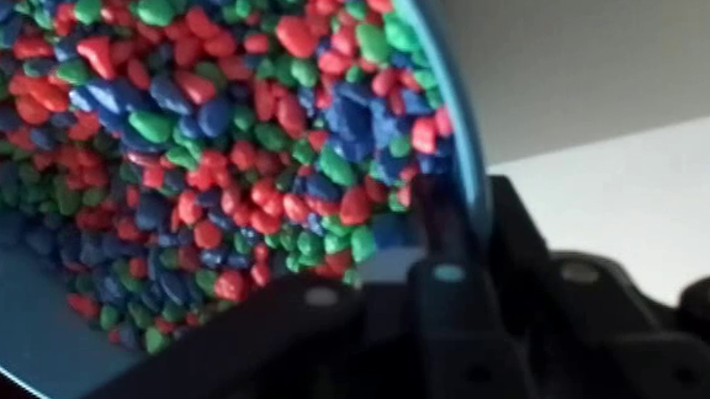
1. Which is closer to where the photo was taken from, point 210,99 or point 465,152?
point 465,152
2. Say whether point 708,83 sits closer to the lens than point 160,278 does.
yes
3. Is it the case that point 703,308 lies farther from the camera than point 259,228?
no
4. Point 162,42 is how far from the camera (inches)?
7.6
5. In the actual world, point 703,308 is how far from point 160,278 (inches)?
5.5
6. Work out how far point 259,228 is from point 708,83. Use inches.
4.0
